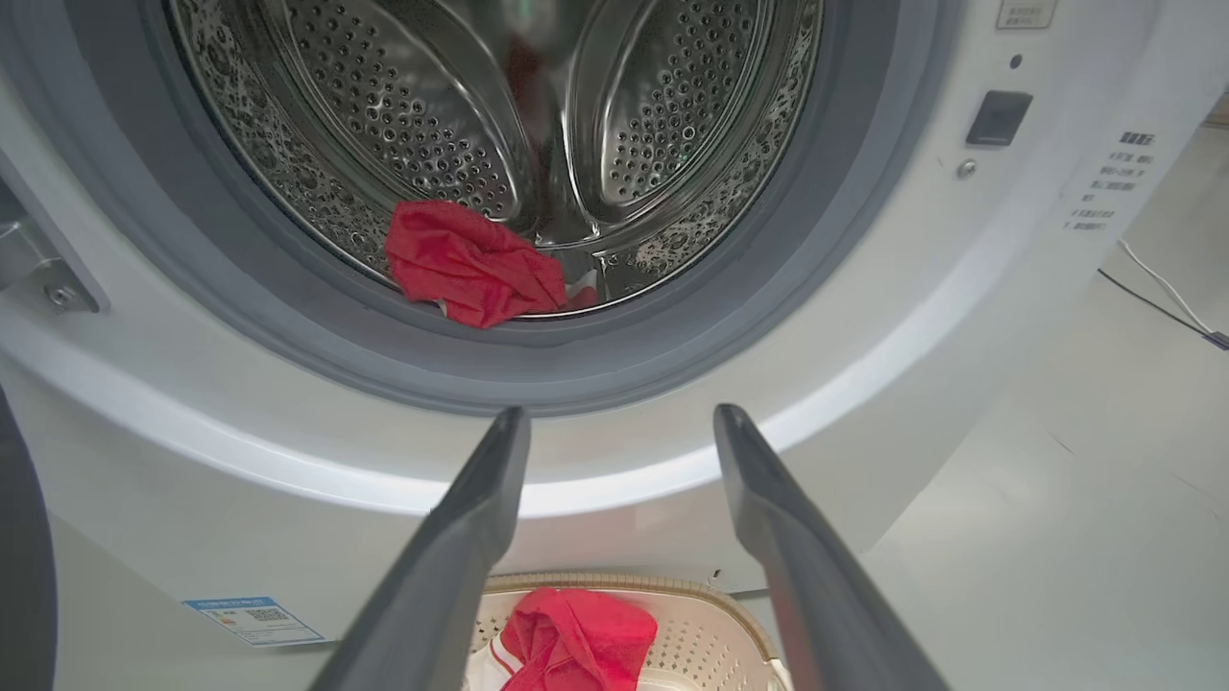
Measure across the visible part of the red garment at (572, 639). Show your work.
Actual size ≈ 11.3 cm
Edge pixels: (500, 639), (653, 639)
Size in pixels = 653 − 500 = 153 px
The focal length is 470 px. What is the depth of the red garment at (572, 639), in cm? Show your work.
Distance from the camera = focal length × actual size ÷ size in pixels = 470 × 11.3 ÷ 153 = 34.7 cm
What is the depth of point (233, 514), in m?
0.254
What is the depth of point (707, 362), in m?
0.239
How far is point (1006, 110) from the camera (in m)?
0.174
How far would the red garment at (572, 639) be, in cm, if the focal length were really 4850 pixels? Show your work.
Distance from the camera = focal length × actual size ÷ size in pixels = 4850 × 11.3 ÷ 153 = 358.2 cm
